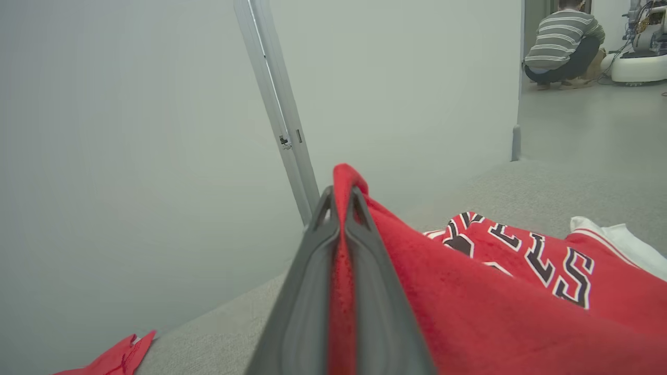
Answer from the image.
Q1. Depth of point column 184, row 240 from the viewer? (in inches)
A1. 20.2 inches or so.

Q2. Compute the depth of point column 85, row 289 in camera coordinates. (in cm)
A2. Close to 44.9 centimetres.

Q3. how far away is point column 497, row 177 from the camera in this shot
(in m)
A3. About 0.460 metres from the camera.

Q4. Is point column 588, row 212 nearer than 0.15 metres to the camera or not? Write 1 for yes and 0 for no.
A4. 0

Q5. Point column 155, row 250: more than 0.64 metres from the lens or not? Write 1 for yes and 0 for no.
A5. 0

